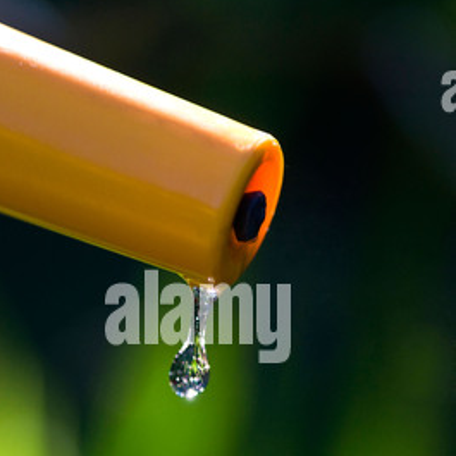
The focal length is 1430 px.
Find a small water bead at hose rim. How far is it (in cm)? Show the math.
Pixel: (193, 350)
Edge pixels: (184, 398), (205, 288)
Apparent span = √((205 - 184)² + (398 - 288)²) = 112 px
Physical span ≈ 1.2 cm
Depth = focal length × physical span / apparent span = 1430 × 1.2 / 112 = 15.3 cm
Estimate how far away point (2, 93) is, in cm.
12.0
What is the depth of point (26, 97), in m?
0.120
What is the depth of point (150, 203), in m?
0.120
